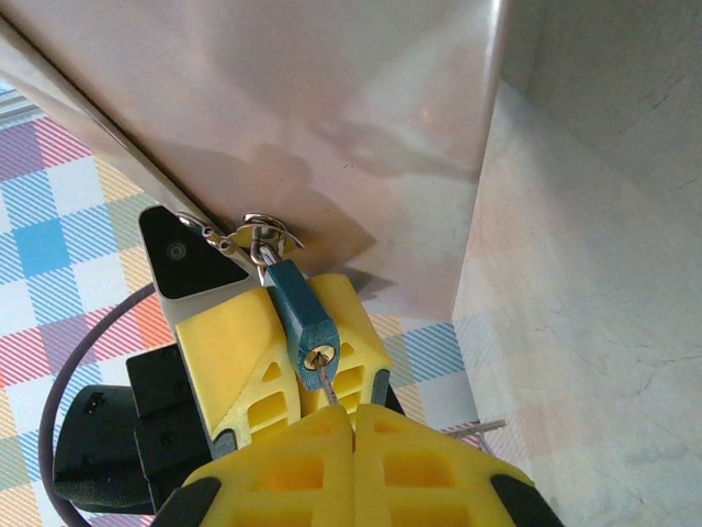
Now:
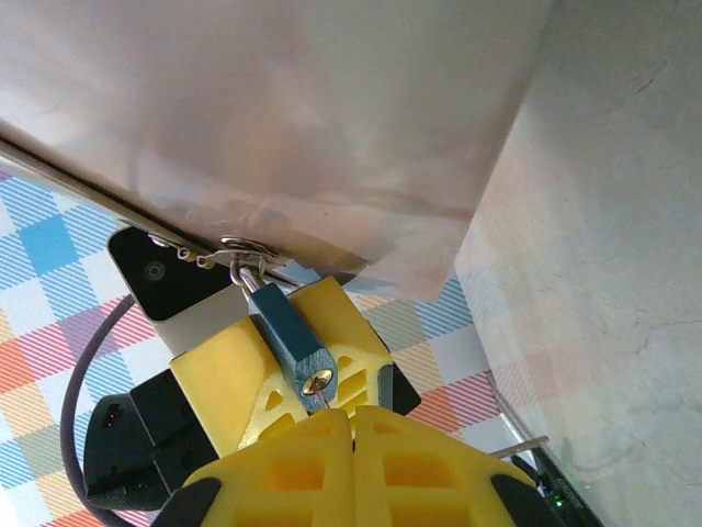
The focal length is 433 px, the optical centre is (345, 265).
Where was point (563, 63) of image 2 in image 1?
[574, 85]
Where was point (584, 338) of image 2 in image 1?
[580, 380]
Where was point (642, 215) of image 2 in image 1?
[649, 240]
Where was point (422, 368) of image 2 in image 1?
[408, 412]
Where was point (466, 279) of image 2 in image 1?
[461, 321]
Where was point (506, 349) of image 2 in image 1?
[496, 396]
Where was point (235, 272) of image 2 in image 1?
moved
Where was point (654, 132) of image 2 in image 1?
[666, 150]
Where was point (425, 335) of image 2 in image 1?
[414, 377]
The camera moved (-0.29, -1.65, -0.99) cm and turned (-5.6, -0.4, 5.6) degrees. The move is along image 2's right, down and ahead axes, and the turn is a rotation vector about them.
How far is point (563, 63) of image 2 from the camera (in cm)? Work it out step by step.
Match in image 1: (574, 85)
Lens distortion: small
Without the rotation = (574, 85) rotated by (5.6, 0.4, -5.6) degrees = (568, 9)
Parallax in y = 9 - 63 = -54 px
Pixels from centre = 9 - 265 = -256 px
Depth = (focal length * move down - pixels from centre * move ahead) / parallax = (433 * (-1.65) - (-256) * (-0.99)) / (-54) = (-714.45 - 253.44) / (-54) = -967.89 / (-54) = 17.9 cm
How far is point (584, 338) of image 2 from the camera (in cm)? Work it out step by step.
Match in image 1: (580, 380)
Lens distortion: small
Without the rotation = (580, 380) rotated by (5.6, 0.4, -5.6) degrees = (588, 313)
Parallax in y = 313 - 338 = -25 px
Pixels from centre = 313 - 265 = 48 px
Depth = (focal length * move down - pixels from centre * move ahead) / parallax = (433 * (-1.65) - 48 * (-0.99)) / (-25) = (-714.45 - (-47.52)) / (-25) = -666.93 / (-25) = 26.7 cm
